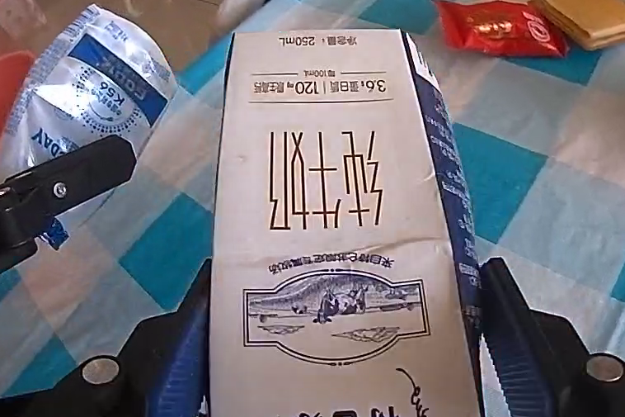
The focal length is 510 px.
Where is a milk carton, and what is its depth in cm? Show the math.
Position in the image: (340, 240)
Edge pixels: (210, 282), (478, 273)
Apparent span = sqrt((478 - 210)^2 + (282 - 273)^2) = 268 px
Actual span: about 5.8 cm
Depth = focal length * actual span / apparent span = 510 * 5.8 / 268 = 11.0 cm
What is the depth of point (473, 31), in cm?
27.8
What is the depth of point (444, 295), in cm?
10.3
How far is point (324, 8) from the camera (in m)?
0.376
